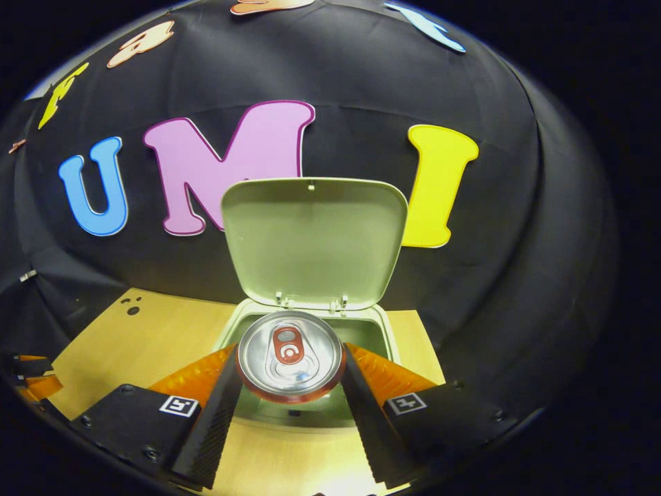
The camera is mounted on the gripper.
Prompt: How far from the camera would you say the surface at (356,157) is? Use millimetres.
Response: 360 millimetres

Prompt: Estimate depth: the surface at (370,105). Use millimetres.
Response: 304 millimetres

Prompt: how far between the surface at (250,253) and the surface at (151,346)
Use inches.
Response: 21.4 inches

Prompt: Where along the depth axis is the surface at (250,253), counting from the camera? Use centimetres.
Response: 24.6 centimetres

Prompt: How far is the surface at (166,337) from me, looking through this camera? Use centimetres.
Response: 46.6 centimetres

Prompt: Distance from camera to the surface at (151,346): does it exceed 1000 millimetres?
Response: no

